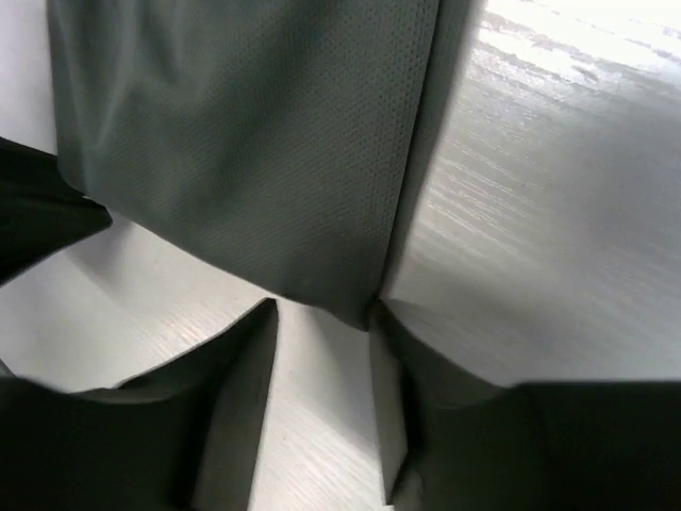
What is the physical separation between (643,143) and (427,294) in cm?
7.0

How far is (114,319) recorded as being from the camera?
0.255m

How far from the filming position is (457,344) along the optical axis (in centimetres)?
13.5

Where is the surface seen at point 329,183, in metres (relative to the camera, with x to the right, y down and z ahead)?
(-0.004, -0.025, 0.135)

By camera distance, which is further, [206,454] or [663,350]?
[663,350]

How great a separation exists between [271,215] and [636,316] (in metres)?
0.115

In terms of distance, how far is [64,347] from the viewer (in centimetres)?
31.0

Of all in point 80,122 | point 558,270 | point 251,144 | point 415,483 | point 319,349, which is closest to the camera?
point 415,483

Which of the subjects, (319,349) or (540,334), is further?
(319,349)

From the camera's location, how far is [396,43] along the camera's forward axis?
113mm

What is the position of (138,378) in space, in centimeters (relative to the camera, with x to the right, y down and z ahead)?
(-3.9, 2.2, 7.9)

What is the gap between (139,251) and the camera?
219 mm

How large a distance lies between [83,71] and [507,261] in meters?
0.194

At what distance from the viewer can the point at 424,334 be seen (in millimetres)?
141

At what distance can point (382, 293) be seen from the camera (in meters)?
0.145

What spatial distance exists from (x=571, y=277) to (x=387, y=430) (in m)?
0.065

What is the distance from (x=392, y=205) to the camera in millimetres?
130

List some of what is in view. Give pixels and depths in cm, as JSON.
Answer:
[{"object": "shirt", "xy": [245, 138], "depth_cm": 14.5}]
